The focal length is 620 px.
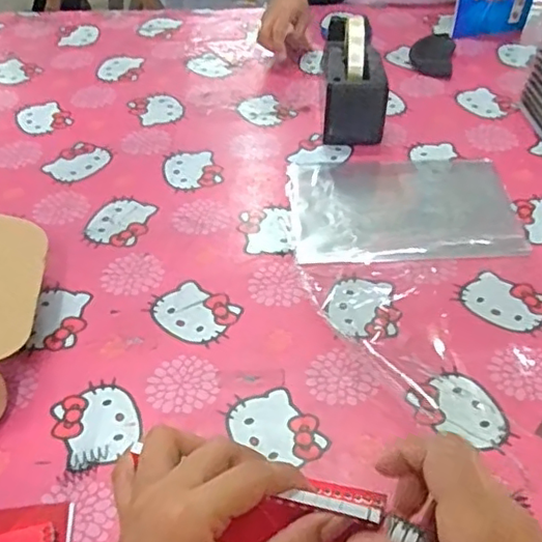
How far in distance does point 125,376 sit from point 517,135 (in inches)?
24.00

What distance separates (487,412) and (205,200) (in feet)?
1.336

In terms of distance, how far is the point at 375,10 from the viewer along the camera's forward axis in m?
1.110

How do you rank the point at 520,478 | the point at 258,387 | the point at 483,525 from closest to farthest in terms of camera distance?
1. the point at 483,525
2. the point at 520,478
3. the point at 258,387

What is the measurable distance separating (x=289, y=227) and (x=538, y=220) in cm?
28.9

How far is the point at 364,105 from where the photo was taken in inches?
30.89

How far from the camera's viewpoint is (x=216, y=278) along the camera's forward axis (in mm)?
665

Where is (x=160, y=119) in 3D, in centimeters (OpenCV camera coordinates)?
(-15.9, -21.7, 88.4)

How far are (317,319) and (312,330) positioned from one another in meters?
0.014

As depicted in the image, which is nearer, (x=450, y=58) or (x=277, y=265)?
(x=277, y=265)

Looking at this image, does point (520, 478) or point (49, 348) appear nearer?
point (520, 478)

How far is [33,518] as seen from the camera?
48.0cm

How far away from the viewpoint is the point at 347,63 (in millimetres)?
796

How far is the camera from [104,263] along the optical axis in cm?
68.6

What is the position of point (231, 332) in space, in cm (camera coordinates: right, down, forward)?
(-4.0, 6.1, 61.7)

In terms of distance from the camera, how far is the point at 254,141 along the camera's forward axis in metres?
0.840

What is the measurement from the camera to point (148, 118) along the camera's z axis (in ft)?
2.907

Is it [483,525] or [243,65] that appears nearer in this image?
[483,525]

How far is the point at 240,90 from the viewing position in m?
0.938

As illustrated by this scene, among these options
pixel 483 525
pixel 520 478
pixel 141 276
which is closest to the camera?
pixel 483 525

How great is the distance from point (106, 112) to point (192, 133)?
14.1 centimetres

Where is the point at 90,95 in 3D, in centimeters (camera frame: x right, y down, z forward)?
(-27.4, -26.6, 93.7)

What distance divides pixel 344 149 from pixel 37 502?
1.837ft
